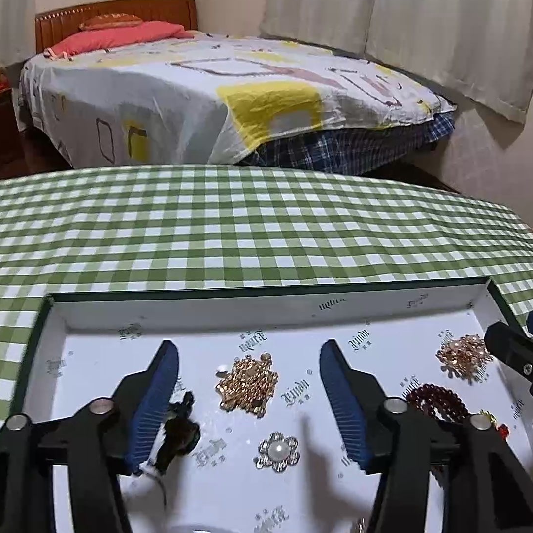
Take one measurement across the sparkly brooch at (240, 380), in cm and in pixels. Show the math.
Actual size ≈ 3.3 cm
Edge pixels: (217, 375), (274, 388)
Size in pixels = sqrt((274 - 217)^2 + (388 - 375)^2) = 58 px
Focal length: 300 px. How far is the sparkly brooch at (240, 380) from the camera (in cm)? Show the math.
Depth = focal length * actual size / size in pixels = 300 * 3.3 / 58 = 17.1 cm
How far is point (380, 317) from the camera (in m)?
0.201
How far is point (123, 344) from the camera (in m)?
0.172
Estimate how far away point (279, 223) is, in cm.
29.8
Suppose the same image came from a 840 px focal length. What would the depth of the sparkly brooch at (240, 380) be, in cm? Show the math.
Depth = focal length * actual size / size in pixels = 840 * 3.3 / 58 = 47.8 cm
